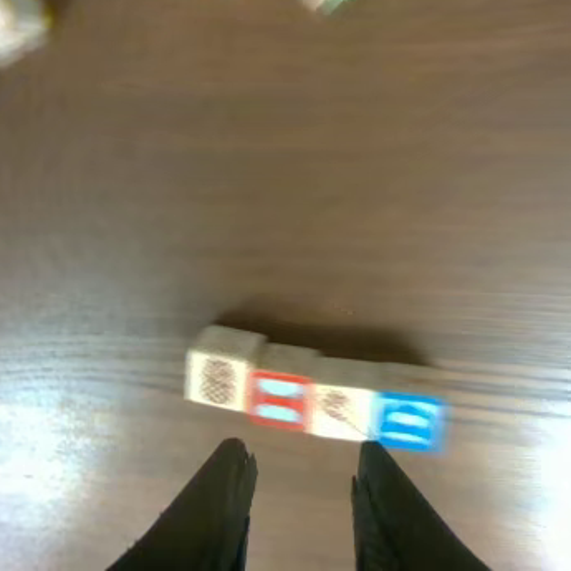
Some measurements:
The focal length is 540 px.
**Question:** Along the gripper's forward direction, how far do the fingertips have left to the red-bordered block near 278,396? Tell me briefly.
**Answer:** Around 5.1 in to go.

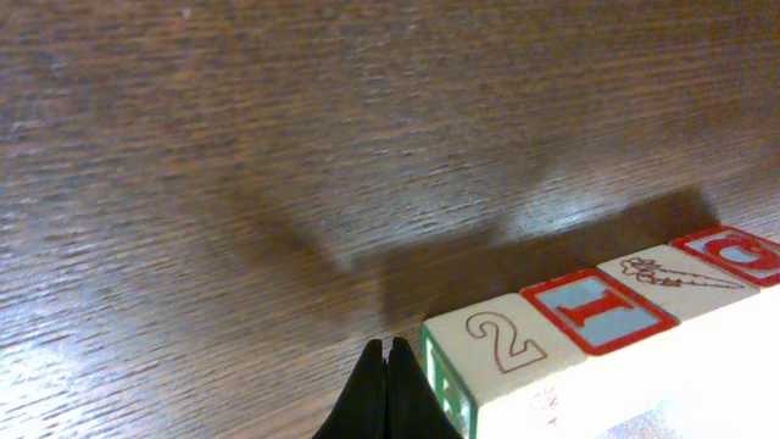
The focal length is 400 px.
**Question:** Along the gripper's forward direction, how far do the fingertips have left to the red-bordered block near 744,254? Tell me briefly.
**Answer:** Around 1.5 in to go.

